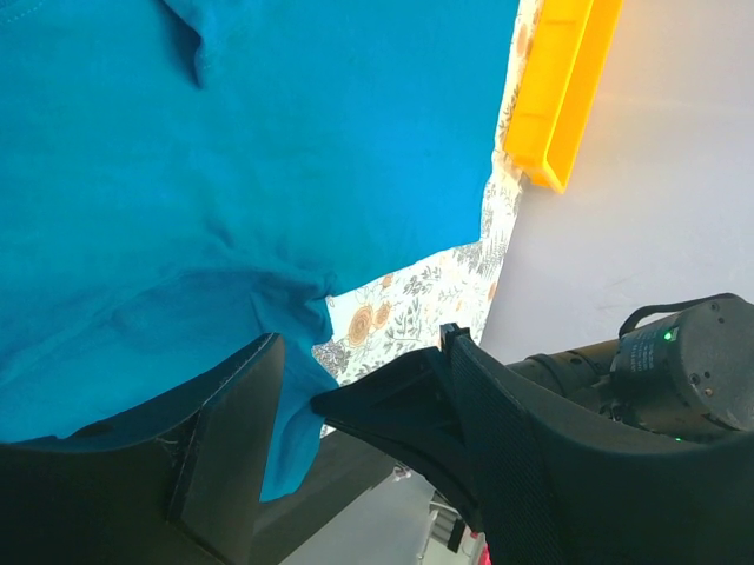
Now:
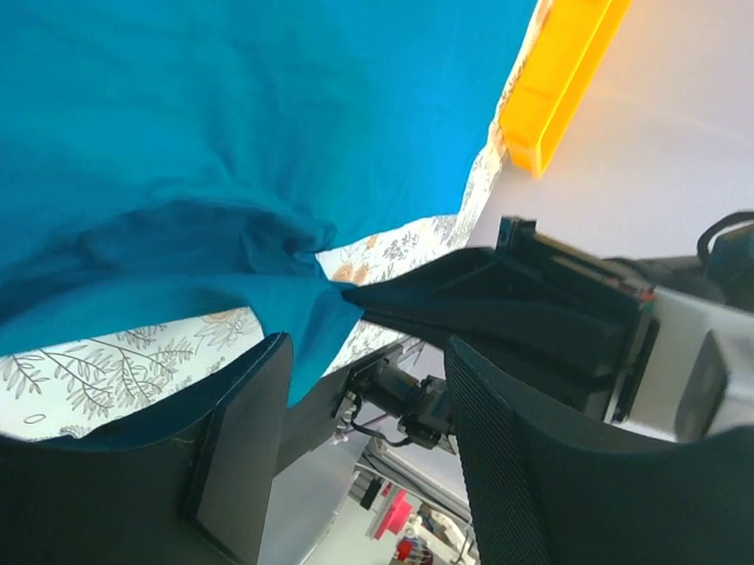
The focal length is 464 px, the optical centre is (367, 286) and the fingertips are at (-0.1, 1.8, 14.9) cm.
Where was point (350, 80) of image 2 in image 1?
[325, 151]
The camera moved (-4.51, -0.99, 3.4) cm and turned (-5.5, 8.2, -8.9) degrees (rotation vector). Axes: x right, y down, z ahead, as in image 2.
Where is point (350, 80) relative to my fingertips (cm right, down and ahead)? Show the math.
In image 1: (325, 151)
Lens distortion: small
With the camera's turn undone = (325, 151) rotated by (5.5, -8.2, 8.9) degrees = (281, 87)
Parallax in x = 281 - 350 = -69 px
Pixels from centre = 281 - 367 = -86 px
Depth = (focal length * move right - pixels from centre * move ahead) / parallax = (464 * (-4.51) - (-86) * 3.4) / (-69) = (-2092.64 - (-292.4)) / (-69) = -1800.24 / (-69) = 26.1 cm
Right of the camera = (x - centre x) * depth / focal length = (350 - 367) * 26.1 / 464 = -1.0 cm
Down from the camera = (y - centre y) * depth / focal length = (80 - 286) * 26.1 / 464 = -11.6 cm
Offset = (right, down, depth) - fingertips = (-1.0, -11.6, 26.1) - (-0.1, 1.8, 14.9) = (-0.9, -13.4, 11.2) cm
If I closed now, would that point be between the fingertips? no
